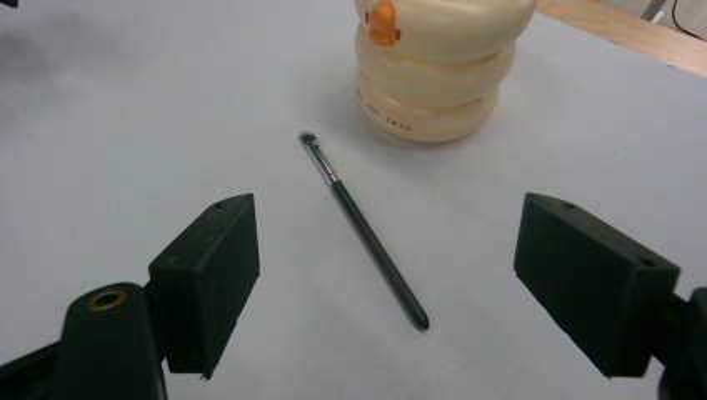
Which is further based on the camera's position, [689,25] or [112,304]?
[689,25]

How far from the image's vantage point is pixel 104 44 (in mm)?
328

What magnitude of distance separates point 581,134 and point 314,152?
0.192 m

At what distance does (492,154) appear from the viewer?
0.250 metres

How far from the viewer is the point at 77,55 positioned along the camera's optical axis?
319mm

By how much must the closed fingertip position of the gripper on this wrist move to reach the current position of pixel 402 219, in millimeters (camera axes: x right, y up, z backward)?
(22, -6, -111)

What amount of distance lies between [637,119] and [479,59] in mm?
160

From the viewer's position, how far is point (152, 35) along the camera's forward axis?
33.5cm

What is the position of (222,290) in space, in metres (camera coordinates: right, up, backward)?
(-0.027, -0.019, -0.076)

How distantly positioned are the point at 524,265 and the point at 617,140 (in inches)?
8.75

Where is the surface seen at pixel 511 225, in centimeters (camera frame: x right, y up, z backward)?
(9.6, -1.6, -22.0)

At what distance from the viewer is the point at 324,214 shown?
22.6cm

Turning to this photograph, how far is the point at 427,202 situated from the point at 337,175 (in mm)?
61

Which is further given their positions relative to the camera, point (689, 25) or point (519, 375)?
point (689, 25)

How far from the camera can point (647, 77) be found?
11.51 inches

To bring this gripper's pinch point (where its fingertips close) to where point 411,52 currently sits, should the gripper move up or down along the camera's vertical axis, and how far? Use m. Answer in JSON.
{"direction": "up", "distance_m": 0.085}

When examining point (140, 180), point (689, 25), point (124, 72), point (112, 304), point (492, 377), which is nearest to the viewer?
point (112, 304)

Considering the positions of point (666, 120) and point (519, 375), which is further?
point (666, 120)

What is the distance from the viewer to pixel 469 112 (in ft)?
0.751

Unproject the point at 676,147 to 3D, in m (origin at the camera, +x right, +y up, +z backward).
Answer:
(0.226, 0.036, -0.252)

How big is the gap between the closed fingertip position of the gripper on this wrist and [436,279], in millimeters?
105

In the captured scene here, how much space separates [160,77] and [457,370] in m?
0.308

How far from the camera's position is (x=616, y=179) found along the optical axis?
238mm

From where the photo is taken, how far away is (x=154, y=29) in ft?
1.116

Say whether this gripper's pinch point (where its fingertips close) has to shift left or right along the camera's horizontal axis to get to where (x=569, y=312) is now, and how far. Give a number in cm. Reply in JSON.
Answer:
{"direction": "right", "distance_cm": 4.0}

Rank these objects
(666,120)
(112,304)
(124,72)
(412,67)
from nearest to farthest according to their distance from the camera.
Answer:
(112,304)
(412,67)
(666,120)
(124,72)
